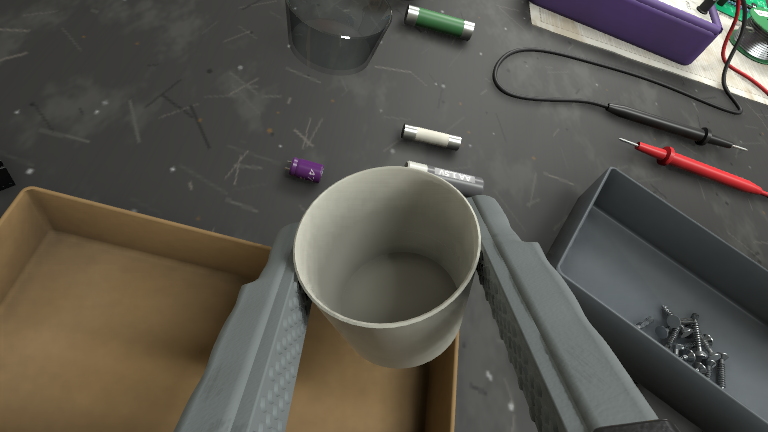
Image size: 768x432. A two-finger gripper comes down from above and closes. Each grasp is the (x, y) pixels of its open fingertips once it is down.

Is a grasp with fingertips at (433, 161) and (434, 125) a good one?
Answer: Yes

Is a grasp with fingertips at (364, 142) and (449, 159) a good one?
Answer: No

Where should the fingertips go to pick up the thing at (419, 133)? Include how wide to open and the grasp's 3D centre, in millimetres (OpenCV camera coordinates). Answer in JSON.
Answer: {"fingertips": [[428, 157], [429, 125]], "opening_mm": 29, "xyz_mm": [29, -49, 320]}

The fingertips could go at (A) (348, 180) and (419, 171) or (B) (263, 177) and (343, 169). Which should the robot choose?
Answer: B

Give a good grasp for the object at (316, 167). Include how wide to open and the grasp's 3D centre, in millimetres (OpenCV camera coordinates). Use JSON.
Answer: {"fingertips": [[299, 196], [310, 154]], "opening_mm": 31, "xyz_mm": [-45, -24, 278]}

